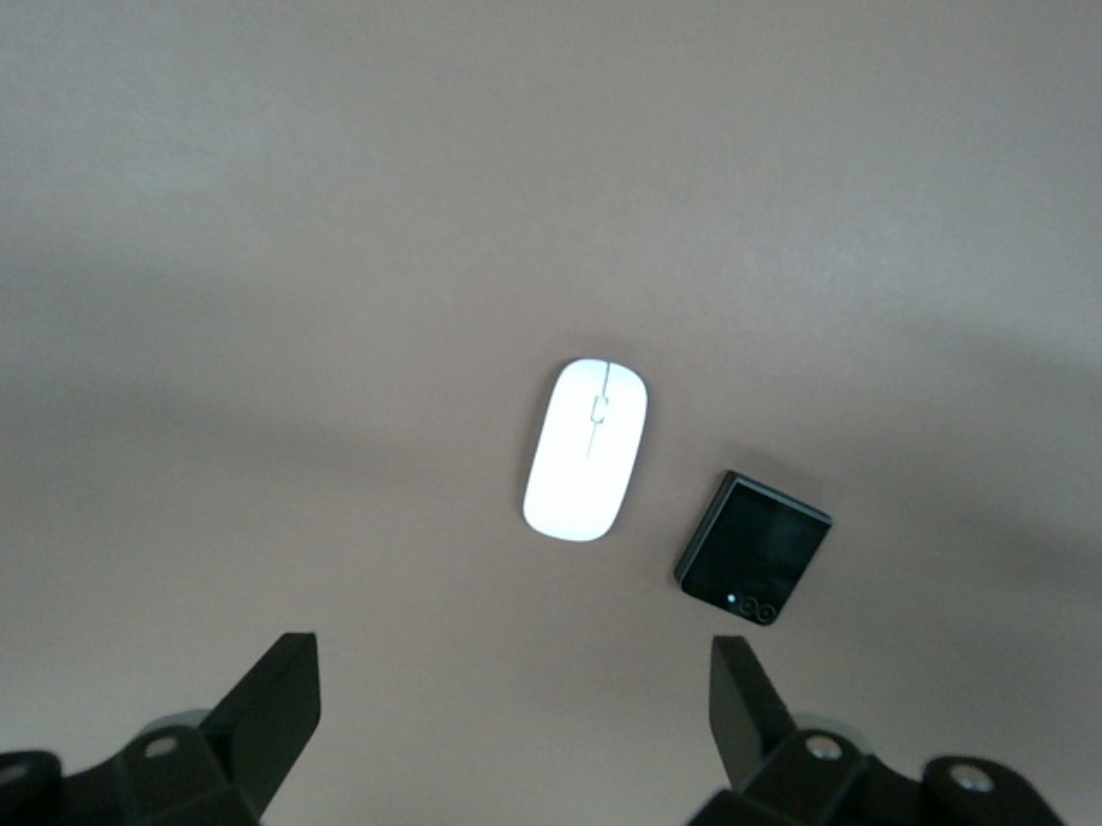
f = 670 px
Input: From this vantage point, how far off is the phone? (Unit: cm) Roughly is fine.
Output: 41 centimeters
Input: Jaw opening for the phone? (Unit: cm) Roughly is fine.
Output: 7 centimeters
